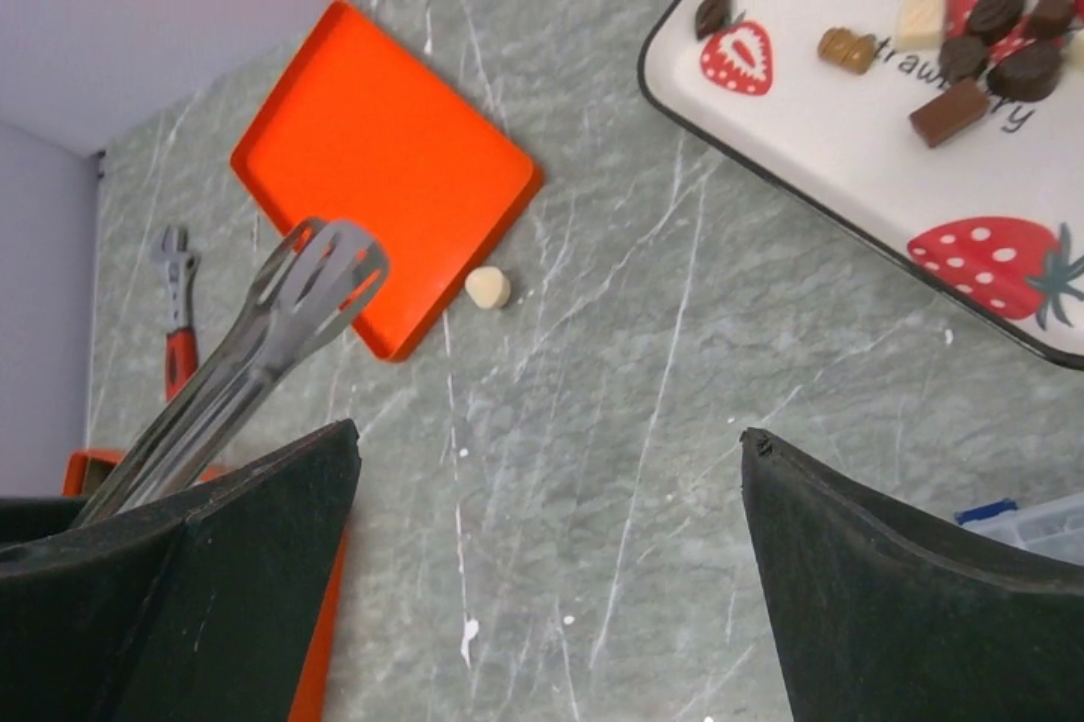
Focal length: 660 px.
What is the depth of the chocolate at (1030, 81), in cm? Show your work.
Physical size ≈ 2.9 cm
Edges: (1015, 51), (1040, 100)
Size in pixels = √((1040 − 1015)² + (100 − 51)²) = 55 px
Distance = focal length × physical size ÷ size in pixels = 660 × 2.9 ÷ 55 = 34.8 cm
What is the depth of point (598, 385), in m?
0.452
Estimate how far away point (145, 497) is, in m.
0.284
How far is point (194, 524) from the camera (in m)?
0.087
